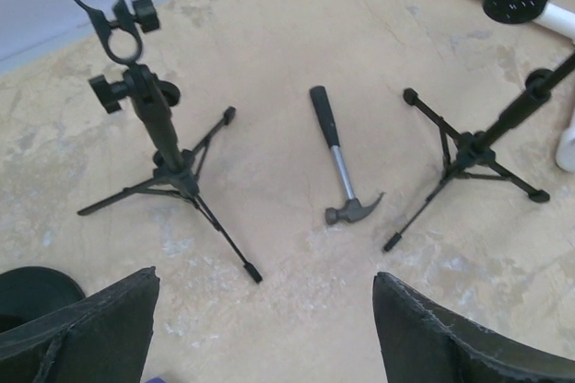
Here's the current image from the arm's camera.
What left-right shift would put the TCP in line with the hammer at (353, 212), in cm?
7.6 centimeters to the right.
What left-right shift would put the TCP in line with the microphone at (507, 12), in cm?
15.3 centimeters to the right.
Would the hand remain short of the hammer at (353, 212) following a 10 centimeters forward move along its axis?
Yes.
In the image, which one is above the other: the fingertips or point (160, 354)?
The fingertips.
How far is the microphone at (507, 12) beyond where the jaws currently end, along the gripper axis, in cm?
18.8 centimeters.
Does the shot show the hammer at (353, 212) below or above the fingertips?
Above.
